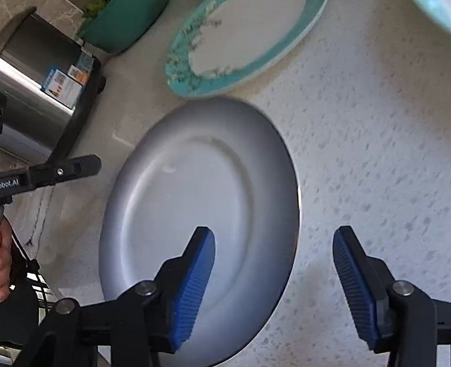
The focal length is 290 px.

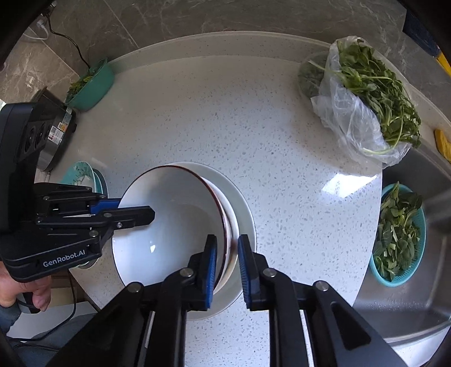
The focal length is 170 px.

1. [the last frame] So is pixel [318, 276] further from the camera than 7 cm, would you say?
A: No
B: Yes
B
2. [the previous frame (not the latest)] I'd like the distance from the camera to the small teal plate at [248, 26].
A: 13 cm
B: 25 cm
B
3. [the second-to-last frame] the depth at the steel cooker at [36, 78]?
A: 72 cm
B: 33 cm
B
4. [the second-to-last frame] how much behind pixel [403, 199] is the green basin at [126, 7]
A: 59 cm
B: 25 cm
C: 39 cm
B
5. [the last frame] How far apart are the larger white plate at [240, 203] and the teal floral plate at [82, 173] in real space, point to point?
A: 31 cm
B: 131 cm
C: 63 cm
A
